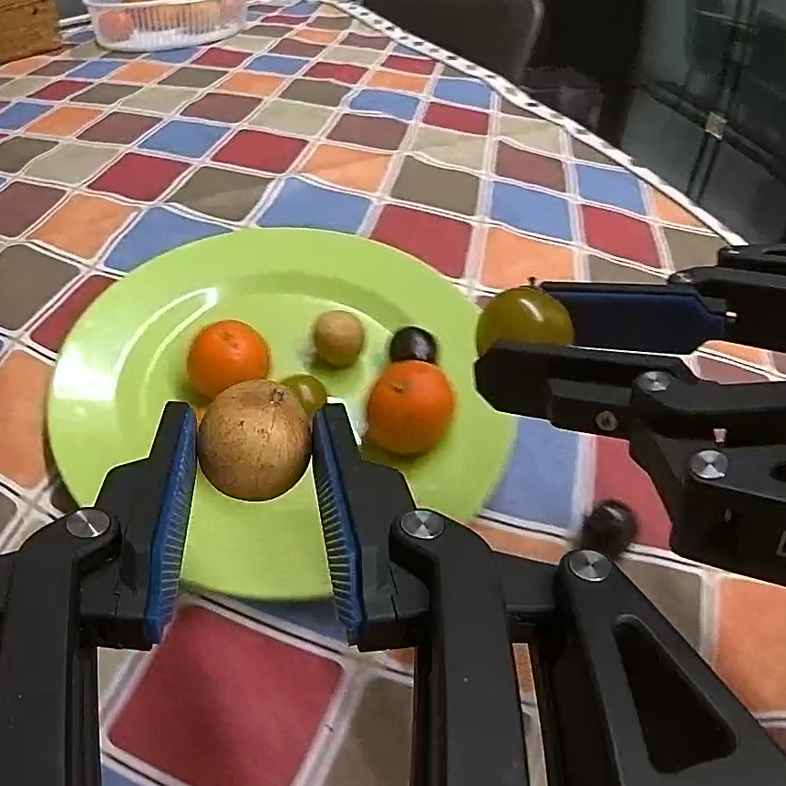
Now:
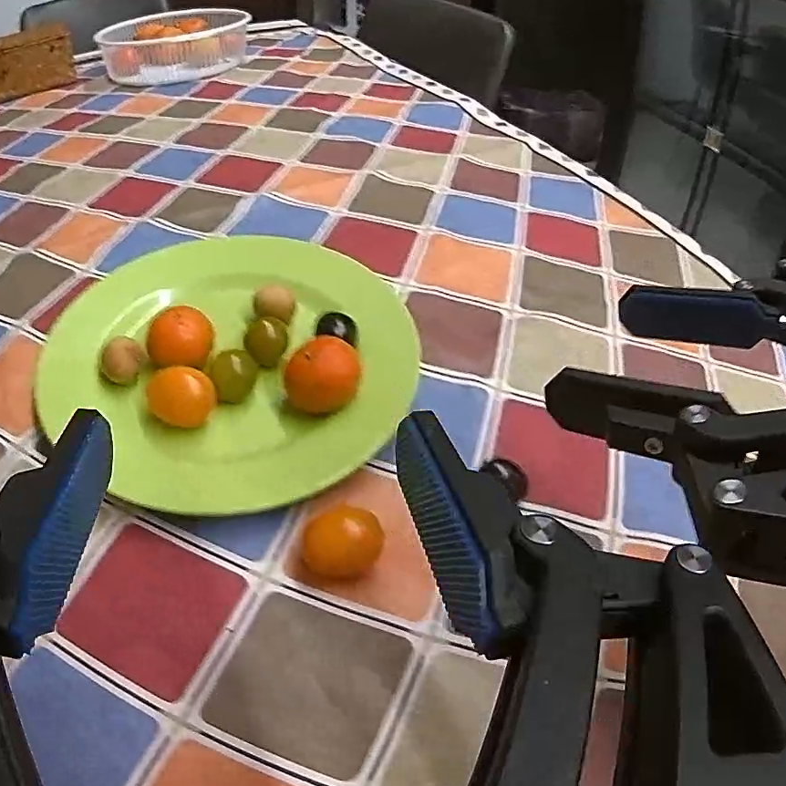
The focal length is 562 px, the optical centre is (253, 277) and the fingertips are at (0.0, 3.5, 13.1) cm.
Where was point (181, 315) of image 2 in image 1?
[229, 330]
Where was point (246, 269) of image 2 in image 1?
[289, 268]
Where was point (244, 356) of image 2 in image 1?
[312, 382]
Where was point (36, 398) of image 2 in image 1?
[48, 435]
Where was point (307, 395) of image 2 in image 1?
[396, 431]
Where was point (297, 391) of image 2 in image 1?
[383, 426]
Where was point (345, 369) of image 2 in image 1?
[438, 398]
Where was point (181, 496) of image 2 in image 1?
[249, 568]
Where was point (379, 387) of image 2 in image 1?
[474, 418]
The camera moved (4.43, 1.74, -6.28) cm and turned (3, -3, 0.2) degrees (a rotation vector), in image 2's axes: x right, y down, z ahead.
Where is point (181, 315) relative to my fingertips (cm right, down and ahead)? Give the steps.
In image 1: (229, 330)
Lens distortion: small
Without the rotation = (229, 330) rotated by (-3, 3, -0.2) degrees = (259, 360)
Parallax in x = 259 − 181 = 78 px
Pixels from centre = 259 − 253 = 6 px
Depth = (focal length × move right − pixels from centre × move ahead) / parallax = (562 × 4.43 − 6 × (-6.28)) / 78 = (2489.66 − (-37.68)) / 78 = 2527.34 / 78 = 32.4 cm
Right of the camera = (x − centre x) × depth / focal length = (181 − 253) × 32.4 / 562 = -4.2 cm
Down from the camera = (y − centre y) × depth / focal length = (315 − 277) × 32.4 / 562 = 2.2 cm
Offset = (right, down, depth) − fingertips = (-4.2, 2.2, 32.4) − (0.0, 3.5, 13.1) = (-4.2, -1.3, 19.3) cm
Between the fingers? no
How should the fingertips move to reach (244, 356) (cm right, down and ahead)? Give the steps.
In image 1: (312, 382)
Lens distortion: small
Without the rotation = (312, 382) rotated by (-3, 3, -0.2) degrees = (343, 413)
Parallax in x = 343 − 244 = 99 px
Pixels from centre = 343 − 253 = 90 px
Depth = (focal length × move right − pixels from centre × move ahead) / parallax = (562 × 4.43 − 90 × (-6.28)) / 99 = (2489.66 − (-565.2)) / 99 = 3054.86 / 99 = 30.9 cm
Right of the camera = (x − centre x) × depth / focal length = (244 − 253) × 30.9 / 562 = -0.5 cm
Down from the camera = (y − centre y) × depth / focal length = (356 − 277) × 30.9 / 562 = 4.3 cm
Offset = (right, down, depth) − fingertips = (-0.5, 4.3, 30.9) − (0.0, 3.5, 13.1) = (-0.5, 0.8, 17.8) cm
Between the fingers? no
